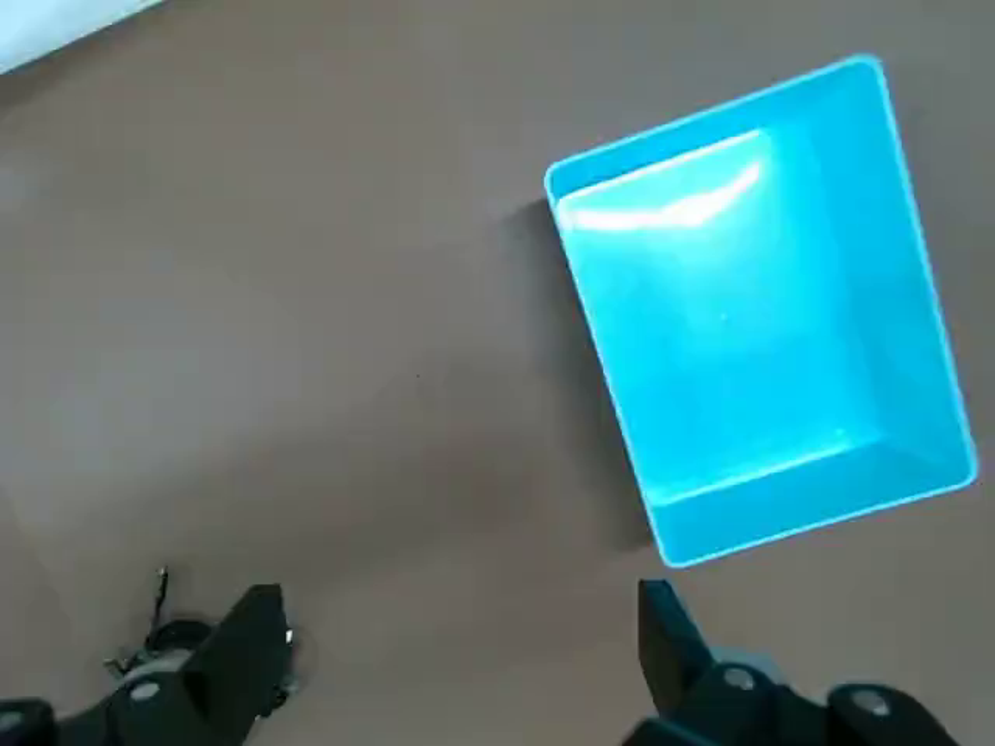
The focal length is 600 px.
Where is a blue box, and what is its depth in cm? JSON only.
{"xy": [743, 244], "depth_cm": 51.7}
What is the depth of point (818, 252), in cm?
51.4
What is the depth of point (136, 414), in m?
0.571
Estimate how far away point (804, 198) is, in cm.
50.8
